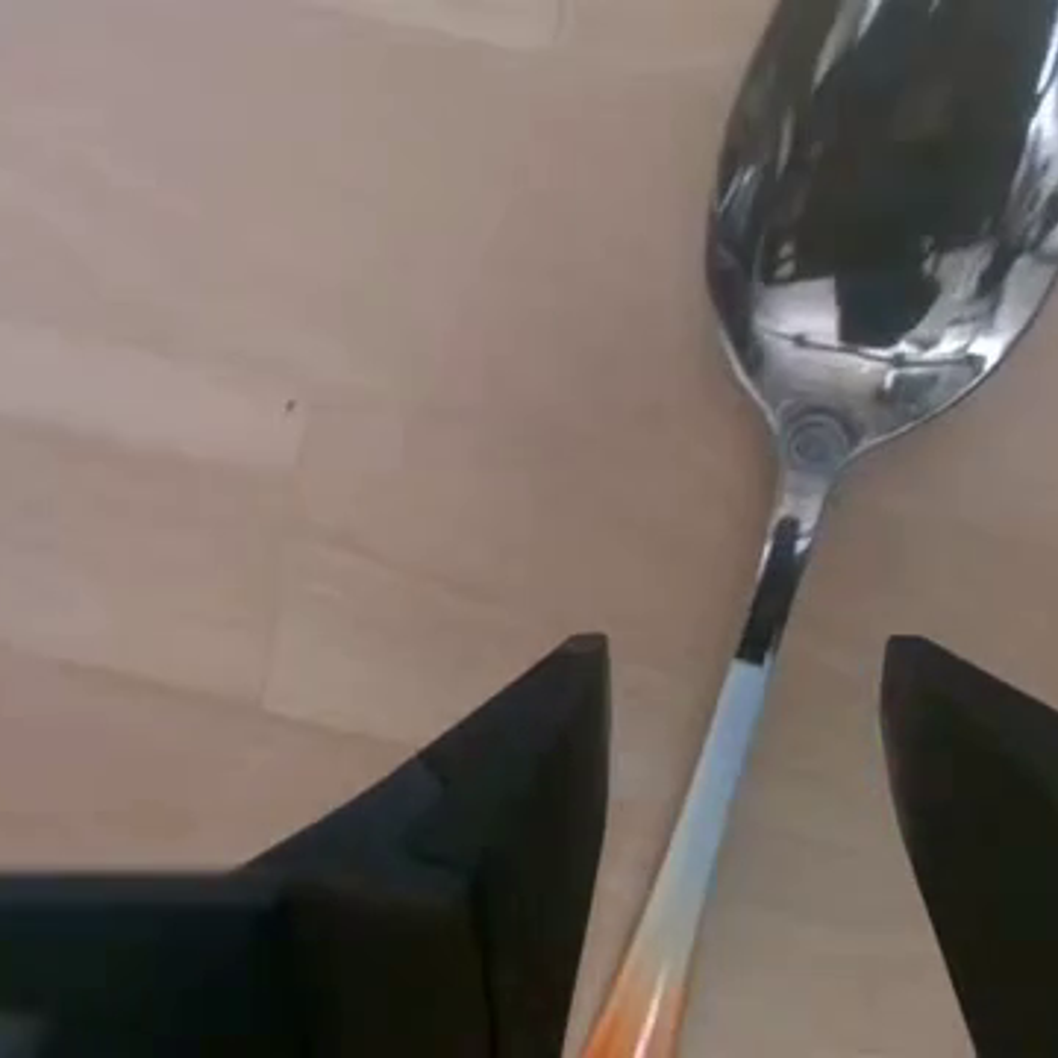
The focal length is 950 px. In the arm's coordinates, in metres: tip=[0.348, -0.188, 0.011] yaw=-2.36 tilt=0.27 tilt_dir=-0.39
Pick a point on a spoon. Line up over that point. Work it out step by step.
Spoon: pixel (915, 136)
Spot straight below the gripper: (766, 647)
Offset right in the image ≈ 0.017 m
Offset up in the image ≈ 0.064 m
Image right, in the arm's axes = (cos(yaw), sin(yaw)) = (cos(-2.36), sin(-2.36)) = (-0.710, -0.704)
Image up, in the arm's axes = (-sin(yaw), cos(yaw)) = (0.704, -0.710)
Move = offset right * image right + offset up * image up = 0.017 * (-0.710, -0.704) + 0.064 * (0.704, -0.710) = (0.033, -0.057) m
Target = tip + move = (0.348, -0.188) + (0.033, -0.057) = (0.381, -0.245) m
Length of the move = sqrt(0.033^2 + (-0.057)^2) = 0.066 m
Lined up before moving (within 0.02 m)? 0.066 >= 0.02, so no
